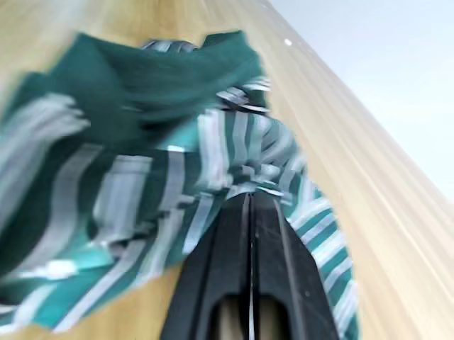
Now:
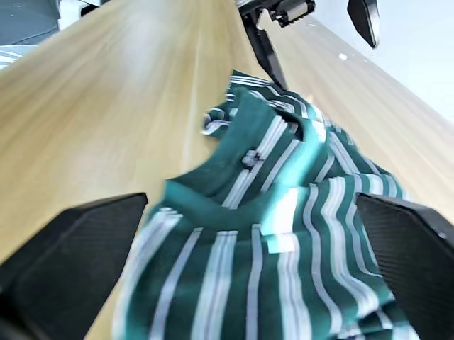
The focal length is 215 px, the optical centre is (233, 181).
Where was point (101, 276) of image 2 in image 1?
on the gripper
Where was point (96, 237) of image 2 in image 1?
on the gripper
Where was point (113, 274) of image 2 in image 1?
on the gripper
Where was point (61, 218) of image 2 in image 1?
on the gripper
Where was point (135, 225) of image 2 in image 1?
on the gripper
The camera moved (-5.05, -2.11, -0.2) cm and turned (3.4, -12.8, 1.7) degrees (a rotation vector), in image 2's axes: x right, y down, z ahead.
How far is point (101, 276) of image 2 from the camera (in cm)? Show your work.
Match in image 1: it moves with the camera, so can't triangulate
Depth ≈ 6.6 cm
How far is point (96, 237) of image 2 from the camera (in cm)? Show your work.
Match in image 1: it moves with the camera, so can't triangulate
Depth ≈ 6.4 cm
